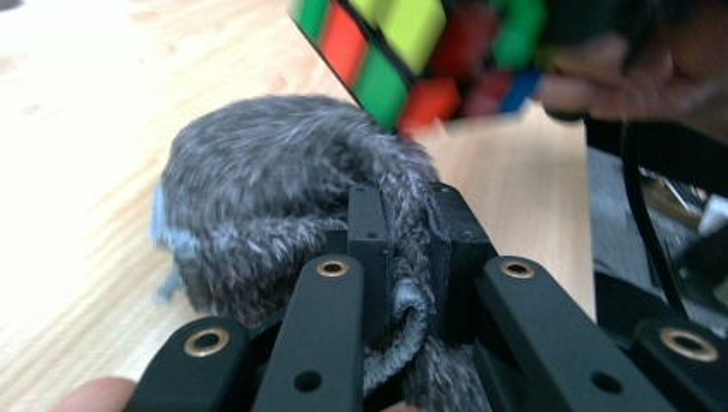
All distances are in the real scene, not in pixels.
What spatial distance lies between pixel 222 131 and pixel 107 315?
9.0 cm

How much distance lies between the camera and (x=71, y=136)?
222mm

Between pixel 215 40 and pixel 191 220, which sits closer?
pixel 191 220

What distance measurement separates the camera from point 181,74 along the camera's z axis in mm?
289

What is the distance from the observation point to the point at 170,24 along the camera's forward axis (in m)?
0.346

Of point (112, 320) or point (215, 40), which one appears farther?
point (215, 40)

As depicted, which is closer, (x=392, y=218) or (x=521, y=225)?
(x=392, y=218)

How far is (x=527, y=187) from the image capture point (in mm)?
262

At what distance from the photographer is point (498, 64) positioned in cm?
9.7

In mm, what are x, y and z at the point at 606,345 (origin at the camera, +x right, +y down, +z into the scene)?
(36, 20, 54)

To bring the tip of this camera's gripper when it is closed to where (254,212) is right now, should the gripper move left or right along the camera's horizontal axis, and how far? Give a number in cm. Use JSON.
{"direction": "left", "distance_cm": 4.5}

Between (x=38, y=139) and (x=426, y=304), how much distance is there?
9.80 inches

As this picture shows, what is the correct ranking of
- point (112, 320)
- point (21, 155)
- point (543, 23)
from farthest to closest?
point (21, 155) > point (112, 320) > point (543, 23)

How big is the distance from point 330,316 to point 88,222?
0.178m

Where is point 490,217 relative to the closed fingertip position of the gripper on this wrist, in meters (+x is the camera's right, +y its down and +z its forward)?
(0.069, 0.005, 0.122)

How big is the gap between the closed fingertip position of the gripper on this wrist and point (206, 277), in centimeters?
6.3

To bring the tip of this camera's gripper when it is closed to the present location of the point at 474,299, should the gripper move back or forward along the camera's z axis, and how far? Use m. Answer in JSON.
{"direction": "back", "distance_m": 0.030}

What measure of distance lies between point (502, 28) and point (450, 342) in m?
0.075

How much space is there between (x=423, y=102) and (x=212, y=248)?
0.076 metres

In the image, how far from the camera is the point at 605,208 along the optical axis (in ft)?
4.633

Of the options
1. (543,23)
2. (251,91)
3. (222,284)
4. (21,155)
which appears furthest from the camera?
(251,91)

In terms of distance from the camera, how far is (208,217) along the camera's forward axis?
12.2 centimetres

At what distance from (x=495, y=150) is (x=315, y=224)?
217mm

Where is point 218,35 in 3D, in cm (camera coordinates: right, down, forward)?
(-13.6, -16.0, 34.6)

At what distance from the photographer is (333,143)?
12.1cm

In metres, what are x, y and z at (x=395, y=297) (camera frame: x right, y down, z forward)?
(0.007, 0.021, 0.087)

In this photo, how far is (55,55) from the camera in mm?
279
